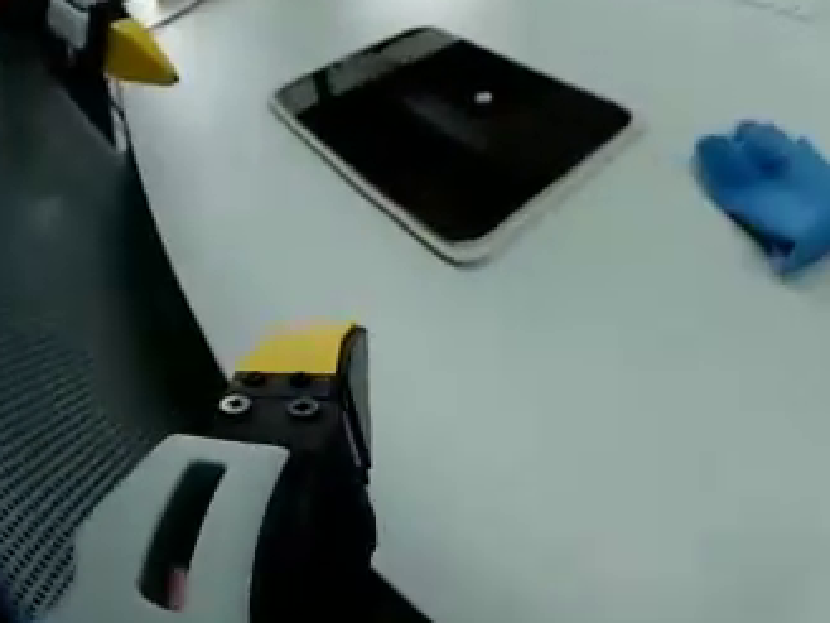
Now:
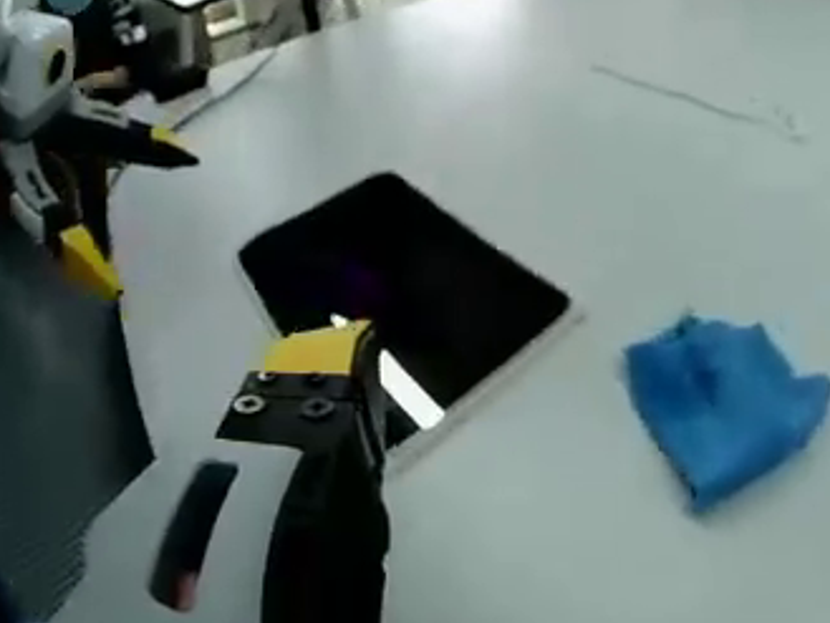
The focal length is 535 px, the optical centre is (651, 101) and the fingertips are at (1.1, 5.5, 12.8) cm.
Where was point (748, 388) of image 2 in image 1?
[812, 172]
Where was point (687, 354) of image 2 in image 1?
[750, 153]
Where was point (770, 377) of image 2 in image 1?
[825, 169]
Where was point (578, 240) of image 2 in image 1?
[621, 76]
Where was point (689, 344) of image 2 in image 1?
[750, 145]
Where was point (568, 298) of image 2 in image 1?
[630, 115]
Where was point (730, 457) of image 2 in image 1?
[810, 218]
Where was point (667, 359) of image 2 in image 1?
[734, 152]
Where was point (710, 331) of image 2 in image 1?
[766, 135]
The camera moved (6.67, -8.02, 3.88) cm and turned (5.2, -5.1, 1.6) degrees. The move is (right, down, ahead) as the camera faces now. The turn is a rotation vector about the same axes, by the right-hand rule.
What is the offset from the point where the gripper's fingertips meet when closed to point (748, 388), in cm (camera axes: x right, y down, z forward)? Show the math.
Match in image 1: (812, 172)
Lens distortion: too large to triangulate
Depth ≈ 23.8 cm
Right of the camera ≈ 4.9 cm
Down from the camera ≈ 14.5 cm
Offset = (right, down, depth) − fingertips = (4.9, 14.5, 23.8) − (1.1, 5.5, 12.8) = (3.8, 9.0, 11.0) cm
Would closing now pinch that exact spot? no
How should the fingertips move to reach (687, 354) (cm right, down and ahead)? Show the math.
Match in image 1: (750, 153)
Lens distortion: too large to triangulate
Depth ≈ 26.1 cm
Right of the camera ≈ 1.9 cm
Down from the camera ≈ 13.5 cm
Offset = (right, down, depth) − fingertips = (1.9, 13.5, 26.1) − (1.1, 5.5, 12.8) = (0.8, 8.0, 13.3) cm
Would closing now pinch that exact spot? no
